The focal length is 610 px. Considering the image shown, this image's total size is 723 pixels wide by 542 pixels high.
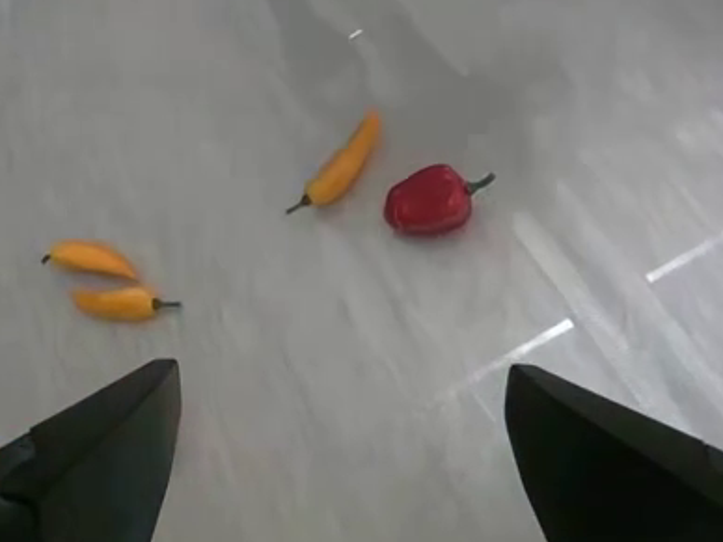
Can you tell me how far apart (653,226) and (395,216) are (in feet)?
0.340

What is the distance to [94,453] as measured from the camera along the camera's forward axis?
66 mm

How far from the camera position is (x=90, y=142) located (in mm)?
353

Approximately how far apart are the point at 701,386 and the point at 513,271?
0.264 ft

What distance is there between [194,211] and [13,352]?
13.2 centimetres

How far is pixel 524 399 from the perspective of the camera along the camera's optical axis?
0.102 m

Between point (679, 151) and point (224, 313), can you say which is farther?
point (224, 313)

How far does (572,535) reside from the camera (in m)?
0.089

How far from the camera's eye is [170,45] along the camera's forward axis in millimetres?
359

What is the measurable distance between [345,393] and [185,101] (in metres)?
0.194

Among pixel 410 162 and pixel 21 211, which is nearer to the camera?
pixel 410 162

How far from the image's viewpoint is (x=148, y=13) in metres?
0.372

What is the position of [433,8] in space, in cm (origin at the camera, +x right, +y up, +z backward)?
(3.6, 13.5, -31.9)

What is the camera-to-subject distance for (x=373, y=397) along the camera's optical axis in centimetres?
26.7

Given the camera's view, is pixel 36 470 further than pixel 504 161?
No

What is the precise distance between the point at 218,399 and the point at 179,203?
11.0 centimetres

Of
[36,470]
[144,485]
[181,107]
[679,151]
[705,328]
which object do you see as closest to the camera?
[36,470]

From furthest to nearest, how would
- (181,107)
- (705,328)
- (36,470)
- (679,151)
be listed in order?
(181,107), (679,151), (705,328), (36,470)

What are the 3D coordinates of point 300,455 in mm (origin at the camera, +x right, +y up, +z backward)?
(-27, -82, -266)

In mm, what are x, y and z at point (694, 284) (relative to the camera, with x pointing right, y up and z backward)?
(128, -5, -251)

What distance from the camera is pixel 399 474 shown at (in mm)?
255

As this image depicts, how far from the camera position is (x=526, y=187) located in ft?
0.914

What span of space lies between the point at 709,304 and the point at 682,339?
0.017m
